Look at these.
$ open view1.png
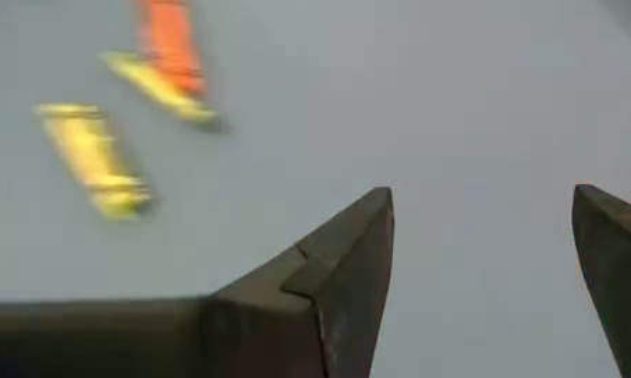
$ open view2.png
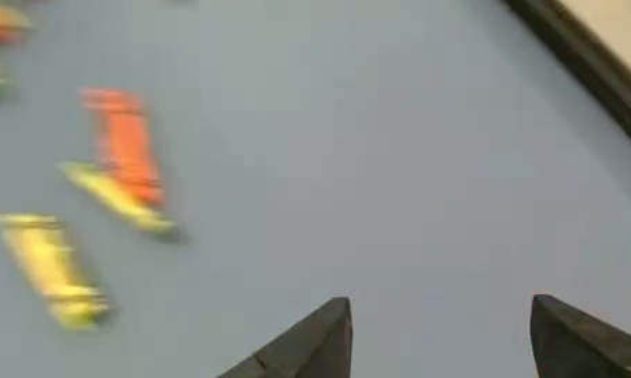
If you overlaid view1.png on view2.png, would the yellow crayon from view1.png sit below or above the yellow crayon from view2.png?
above
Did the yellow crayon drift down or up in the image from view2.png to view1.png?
up
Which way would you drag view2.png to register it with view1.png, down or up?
up
